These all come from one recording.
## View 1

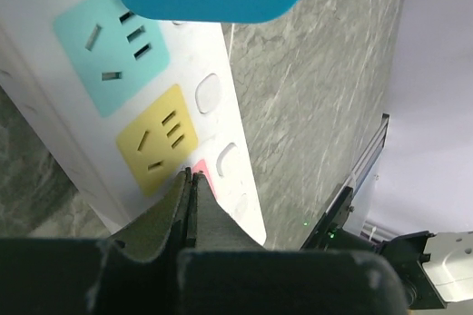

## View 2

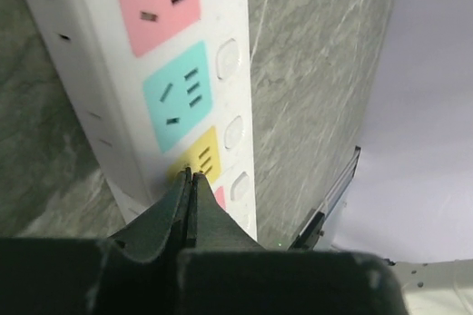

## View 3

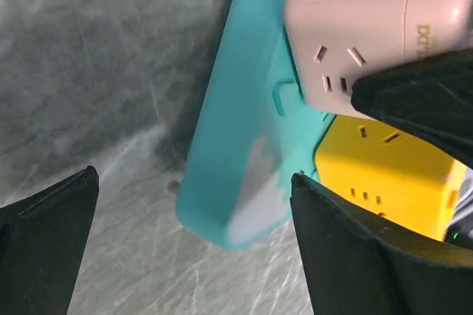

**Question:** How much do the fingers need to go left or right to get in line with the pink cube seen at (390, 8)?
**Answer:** About 6.1 centimeters right.

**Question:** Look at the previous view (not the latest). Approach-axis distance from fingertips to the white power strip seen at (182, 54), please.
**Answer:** It's 2.1 centimeters.

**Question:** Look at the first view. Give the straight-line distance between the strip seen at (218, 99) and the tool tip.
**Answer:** The fingertips are 3.7 centimeters from the strip seen at (218, 99).

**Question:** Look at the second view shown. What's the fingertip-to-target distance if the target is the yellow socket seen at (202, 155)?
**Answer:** I estimate 1.5 centimeters.

